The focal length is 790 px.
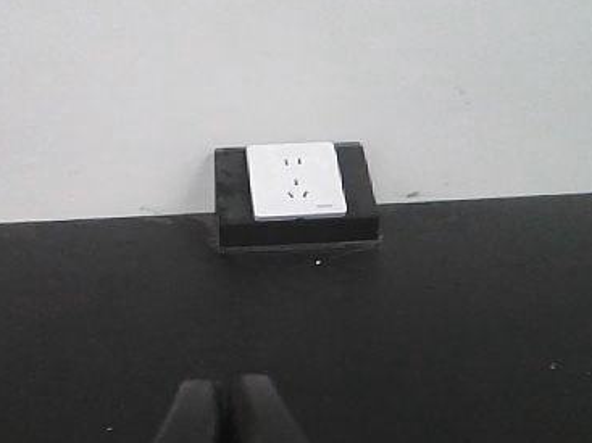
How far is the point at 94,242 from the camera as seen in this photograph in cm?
72.8

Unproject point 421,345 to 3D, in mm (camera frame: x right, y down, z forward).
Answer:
(88, 88, 571)

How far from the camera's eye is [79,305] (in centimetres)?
61.7

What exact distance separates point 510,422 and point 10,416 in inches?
12.07

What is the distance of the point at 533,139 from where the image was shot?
2.678 ft

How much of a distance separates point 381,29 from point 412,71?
2.01 inches

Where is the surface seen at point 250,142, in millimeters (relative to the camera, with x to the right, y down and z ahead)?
(-44, -77, 775)

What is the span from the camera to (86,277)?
66.2cm

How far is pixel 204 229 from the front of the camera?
2.475 feet

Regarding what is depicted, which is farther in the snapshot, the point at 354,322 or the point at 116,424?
the point at 354,322

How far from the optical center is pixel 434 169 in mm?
814

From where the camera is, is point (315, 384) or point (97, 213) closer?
point (315, 384)

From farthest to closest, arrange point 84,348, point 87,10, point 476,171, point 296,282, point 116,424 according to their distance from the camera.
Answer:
point 476,171, point 87,10, point 296,282, point 84,348, point 116,424

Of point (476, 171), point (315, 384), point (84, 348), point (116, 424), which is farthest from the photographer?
point (476, 171)

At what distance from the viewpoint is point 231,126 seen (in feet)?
2.512

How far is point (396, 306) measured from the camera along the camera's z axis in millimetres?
622

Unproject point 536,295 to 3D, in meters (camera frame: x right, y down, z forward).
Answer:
(0.186, 0.058, 0.645)

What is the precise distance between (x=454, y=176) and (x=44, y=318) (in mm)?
431

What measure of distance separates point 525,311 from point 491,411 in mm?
138

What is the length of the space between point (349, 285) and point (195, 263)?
0.444 ft

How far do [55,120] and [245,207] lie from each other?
0.658 feet

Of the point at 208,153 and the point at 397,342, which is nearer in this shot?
the point at 397,342

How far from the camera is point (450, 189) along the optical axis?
82.4 cm
